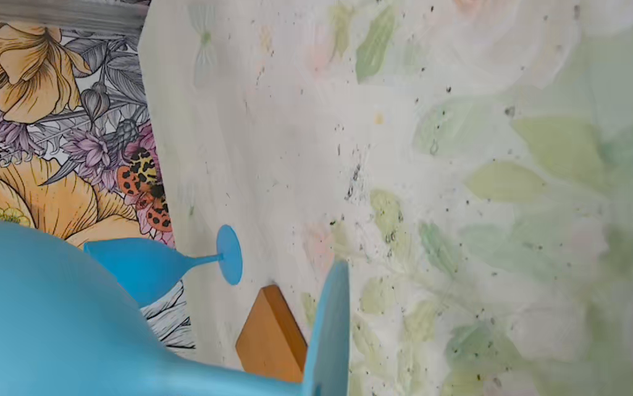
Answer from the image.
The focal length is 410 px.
I need to know if the surface at (211, 288) is closer than 31 cm to the camera. Answer: No
Is it the surface at (166, 222) or the surface at (430, 326) that's closer to the camera? Answer: The surface at (430, 326)
How far is the surface at (428, 243) from where the picture was taken? No need to be exact. Answer: 28 cm
Depth reading at the surface at (438, 385)? No need to be exact. Answer: 28 cm
The surface at (414, 199) is how far from the camera? No need to be exact. Answer: 28 cm
Is the gap between the camera and the surface at (402, 227) smaller than 37 cm? Answer: Yes
